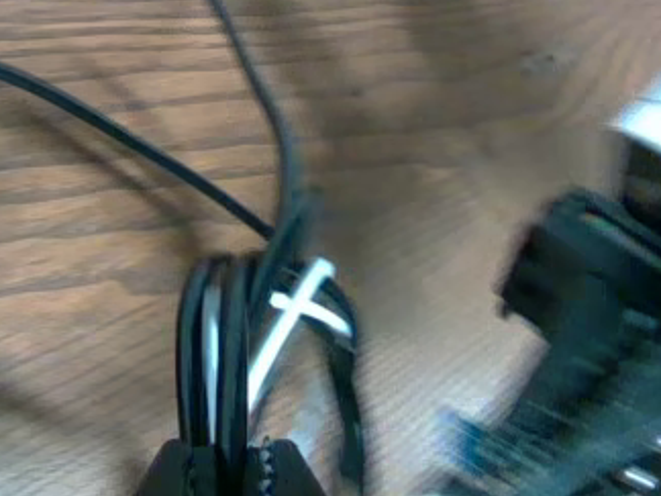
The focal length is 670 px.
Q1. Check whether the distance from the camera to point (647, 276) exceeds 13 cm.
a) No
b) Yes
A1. b

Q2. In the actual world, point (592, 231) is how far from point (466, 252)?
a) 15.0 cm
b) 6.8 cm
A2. a

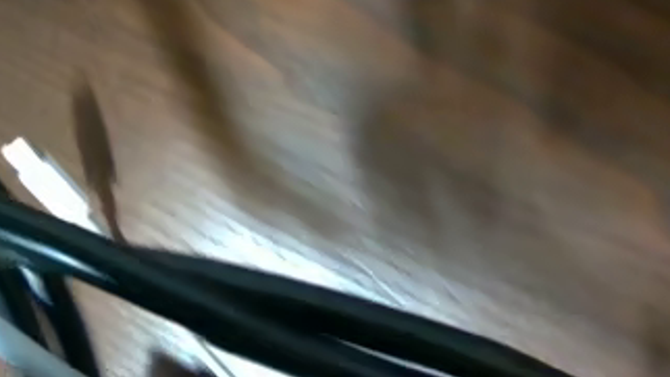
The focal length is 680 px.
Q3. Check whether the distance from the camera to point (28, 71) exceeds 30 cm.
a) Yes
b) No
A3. b

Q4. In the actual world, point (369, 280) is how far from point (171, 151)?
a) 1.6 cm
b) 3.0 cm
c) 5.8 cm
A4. c

